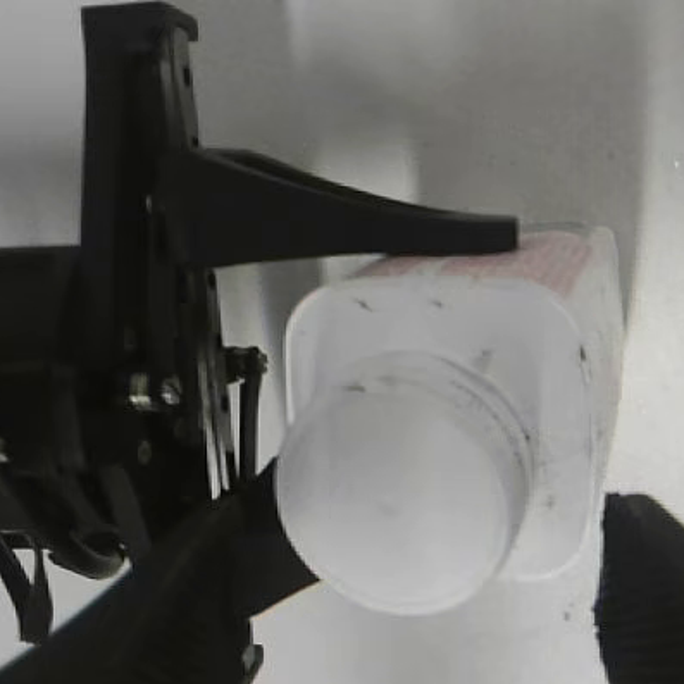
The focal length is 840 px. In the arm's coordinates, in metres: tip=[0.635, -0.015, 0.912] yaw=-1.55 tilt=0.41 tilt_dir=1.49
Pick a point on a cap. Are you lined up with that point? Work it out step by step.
Cap: pixel (395, 502)
Going straight down, the gripper lands at: (422, 559)
Offset right in the image ≈ -0.004 m
Offset up in the image ≈ 0.008 m
Image right, in the arm's axes = (cos(yaw), sin(yaw)) = (cos(-1.55), sin(-1.55)) = (0.021, -1.000)
Image up, in the arm's axes = (-sin(yaw), cos(yaw)) = (1.000, 0.021)
Move = offset right · image right + offset up · image up = -0.004 · (0.021, -1.000) + 0.008 · (1.000, 0.021) = (0.008, 0.004) m
New position = tip + move = (0.635, -0.015) + (0.008, 0.004) = (0.643, -0.011) m
Length of the move = √(0.008² + 0.004²) = 0.009 m
Lined up (within 0.02 m)? 0.009 < 0.02, so yes
